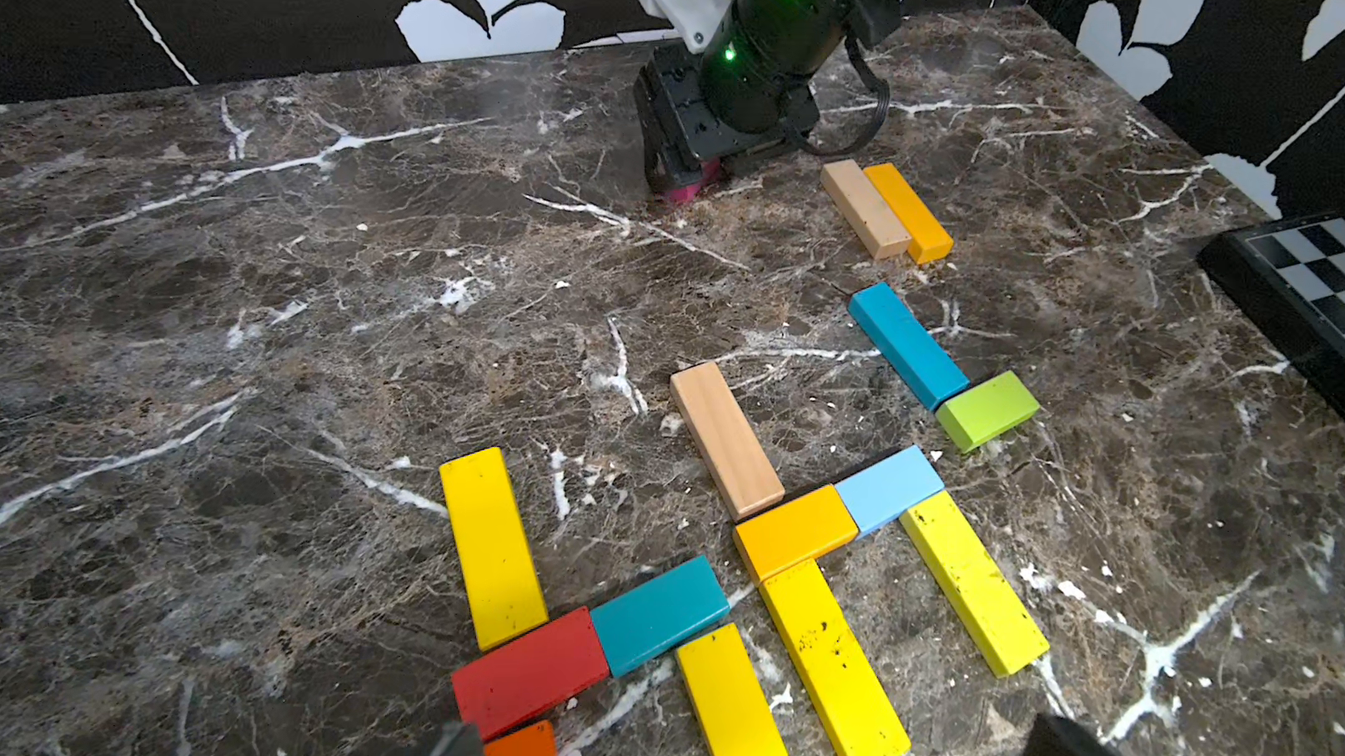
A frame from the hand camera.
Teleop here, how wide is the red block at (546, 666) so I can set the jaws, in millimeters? That'd be about 31 mm.
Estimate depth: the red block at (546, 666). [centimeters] Looks like 24.3 cm.
